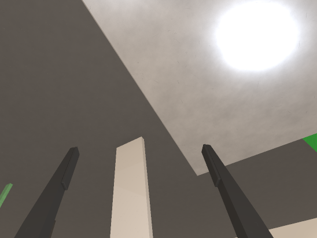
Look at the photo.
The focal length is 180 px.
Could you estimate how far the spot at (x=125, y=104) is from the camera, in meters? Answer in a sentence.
The z-distance from the camera to the spot at (x=125, y=104) is 1.500 m.
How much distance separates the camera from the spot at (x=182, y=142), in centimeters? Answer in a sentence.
Along the camera's viewing axis, the spot at (x=182, y=142) is 50.8 cm out.
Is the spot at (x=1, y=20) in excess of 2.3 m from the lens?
Nope
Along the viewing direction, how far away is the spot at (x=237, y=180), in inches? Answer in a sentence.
The camera sees the spot at (x=237, y=180) at a depth of 94.3 in.
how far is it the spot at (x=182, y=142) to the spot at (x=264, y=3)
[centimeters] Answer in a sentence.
The vector from the spot at (x=182, y=142) to the spot at (x=264, y=3) has a length of 33.3 cm.
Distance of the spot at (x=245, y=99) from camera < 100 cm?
Yep
